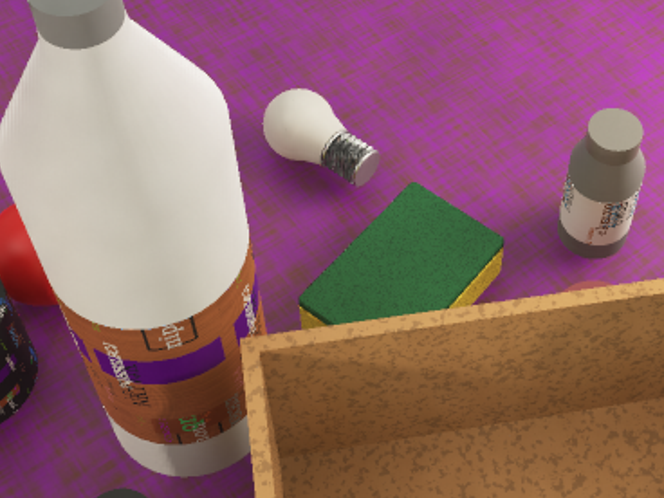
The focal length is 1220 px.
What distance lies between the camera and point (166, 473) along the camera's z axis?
0.655 meters

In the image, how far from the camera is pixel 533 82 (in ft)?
2.610

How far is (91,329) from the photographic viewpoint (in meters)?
0.537

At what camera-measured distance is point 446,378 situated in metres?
0.606

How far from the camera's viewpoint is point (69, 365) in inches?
27.39

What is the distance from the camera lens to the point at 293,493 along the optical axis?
64.4 centimetres

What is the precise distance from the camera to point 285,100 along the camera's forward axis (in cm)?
73.9

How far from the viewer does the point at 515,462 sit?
0.647m

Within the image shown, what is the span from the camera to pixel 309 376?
22.99 inches
